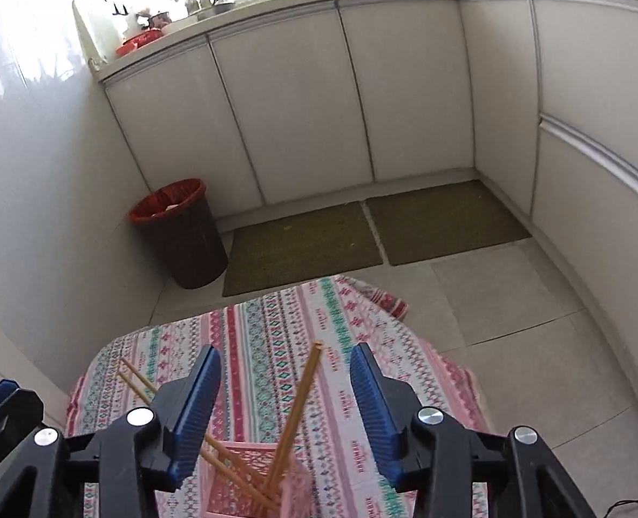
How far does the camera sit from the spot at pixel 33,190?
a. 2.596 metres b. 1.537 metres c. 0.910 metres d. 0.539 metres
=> d
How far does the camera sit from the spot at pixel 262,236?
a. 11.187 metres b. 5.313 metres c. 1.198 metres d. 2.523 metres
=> c
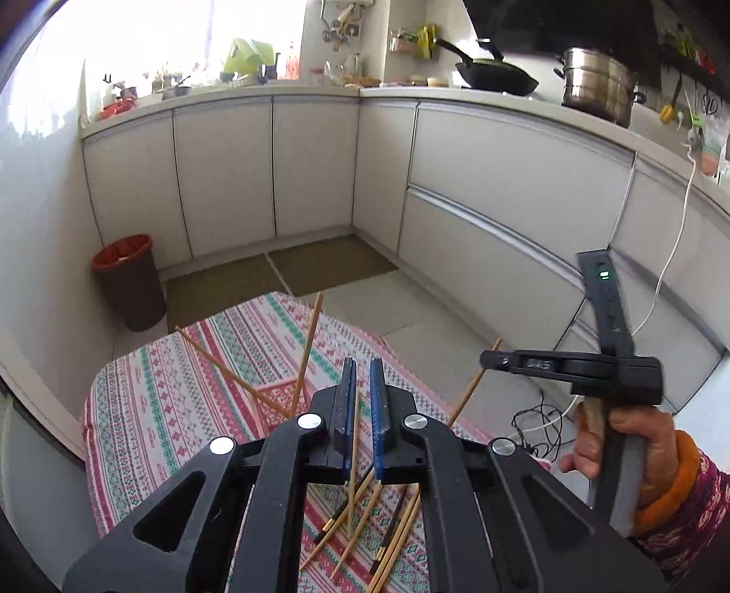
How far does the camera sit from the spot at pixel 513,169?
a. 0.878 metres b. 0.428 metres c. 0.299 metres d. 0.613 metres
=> d
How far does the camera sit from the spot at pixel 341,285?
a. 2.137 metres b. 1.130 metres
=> b
